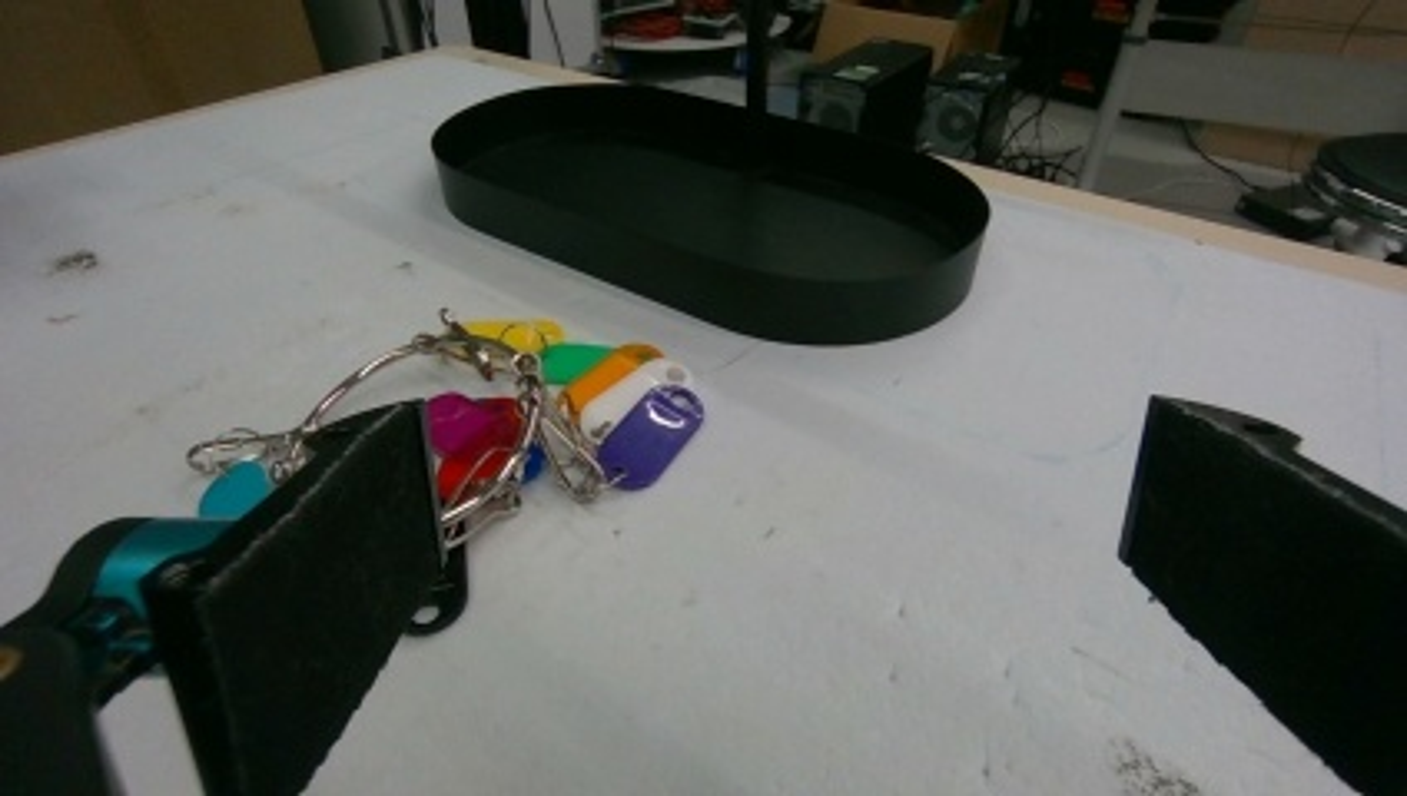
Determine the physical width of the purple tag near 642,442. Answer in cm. roughly 2.1cm
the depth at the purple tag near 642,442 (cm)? roughly 23.2cm
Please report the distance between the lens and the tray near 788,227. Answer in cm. roughly 36.1cm
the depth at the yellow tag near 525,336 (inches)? roughly 11.0in
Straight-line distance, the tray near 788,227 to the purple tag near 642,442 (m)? roughly 0.175m
